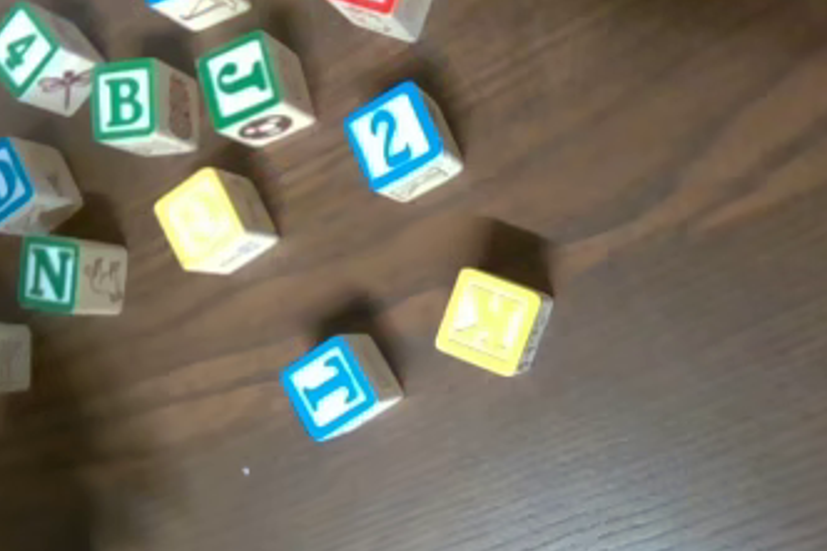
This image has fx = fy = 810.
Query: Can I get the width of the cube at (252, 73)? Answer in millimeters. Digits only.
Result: 38
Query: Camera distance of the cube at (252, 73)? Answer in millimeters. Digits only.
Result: 300
